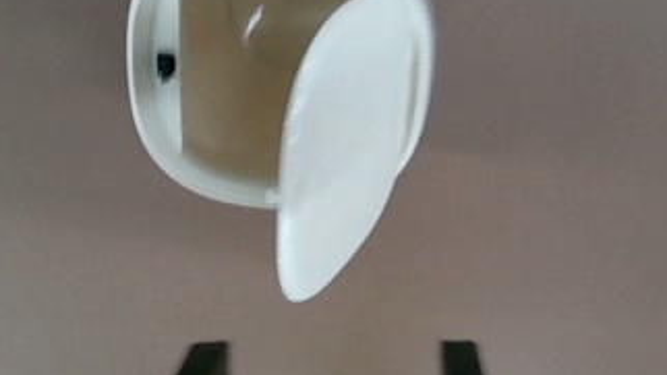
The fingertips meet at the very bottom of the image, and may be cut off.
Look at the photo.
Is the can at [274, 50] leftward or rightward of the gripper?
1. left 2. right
1. left

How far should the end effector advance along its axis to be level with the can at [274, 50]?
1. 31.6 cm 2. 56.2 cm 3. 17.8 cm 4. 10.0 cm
1. 31.6 cm

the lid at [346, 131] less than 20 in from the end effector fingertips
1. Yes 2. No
1. Yes

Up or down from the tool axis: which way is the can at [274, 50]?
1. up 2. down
1. up

